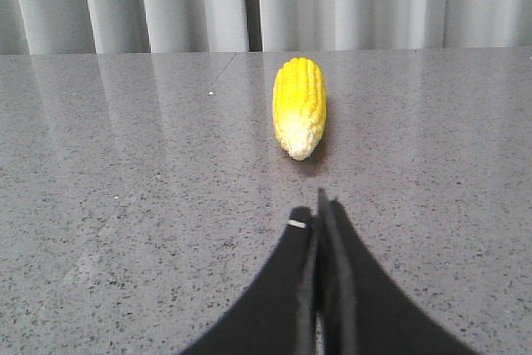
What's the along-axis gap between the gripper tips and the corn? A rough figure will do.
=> 27 centimeters
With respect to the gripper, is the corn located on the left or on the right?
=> Left
